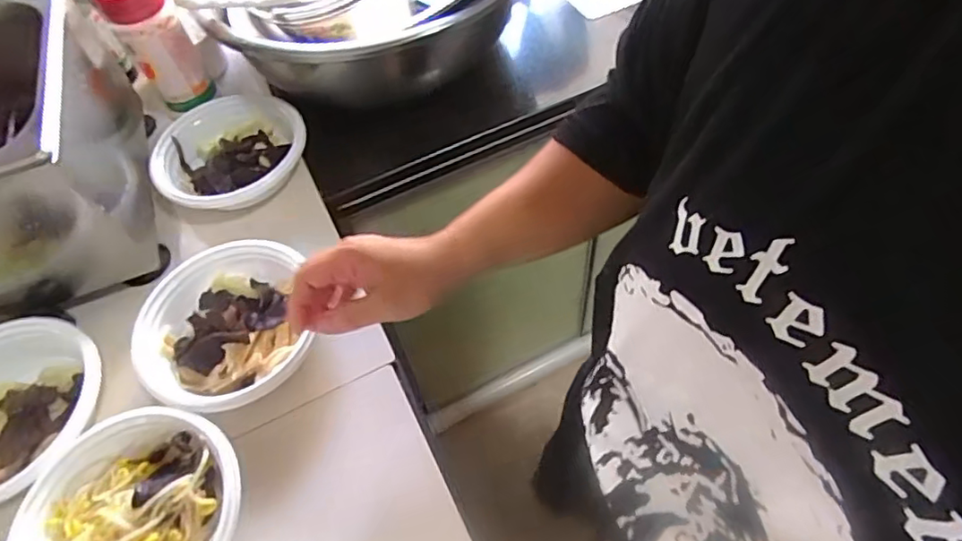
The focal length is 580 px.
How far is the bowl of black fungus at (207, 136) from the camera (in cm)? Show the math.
Opposite edges: (151, 152), (303, 152)
True size ≈ 16.2 cm
Apparent size = 303 - 151 = 152 px
Distance from the camera = focal length × true size / apparent size = 580 × 16.2 / 152 = 61.8 cm
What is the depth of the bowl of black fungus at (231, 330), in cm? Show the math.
Opposite edges: (132, 336), (315, 336)
True size ≈ 15.8 cm
Apparent size = 315 - 132 = 183 px
Distance from the camera = focal length × true size / apparent size = 580 × 15.8 / 183 = 50.1 cm
